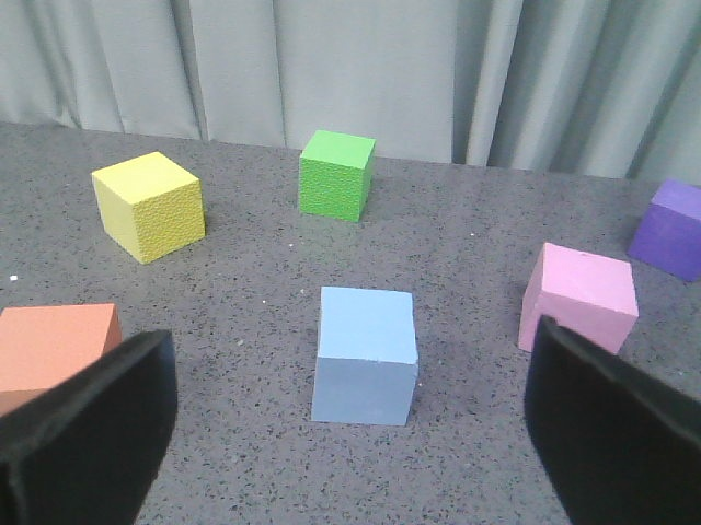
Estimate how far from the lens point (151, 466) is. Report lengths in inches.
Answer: About 3.6 inches.
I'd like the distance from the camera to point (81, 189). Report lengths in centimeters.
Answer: About 52.3 centimeters.
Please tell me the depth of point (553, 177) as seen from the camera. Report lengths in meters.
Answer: About 0.623 meters.
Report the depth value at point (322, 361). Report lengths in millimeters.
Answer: About 305 millimeters.
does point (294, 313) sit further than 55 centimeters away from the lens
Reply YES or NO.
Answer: NO.
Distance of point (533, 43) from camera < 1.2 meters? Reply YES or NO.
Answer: YES.
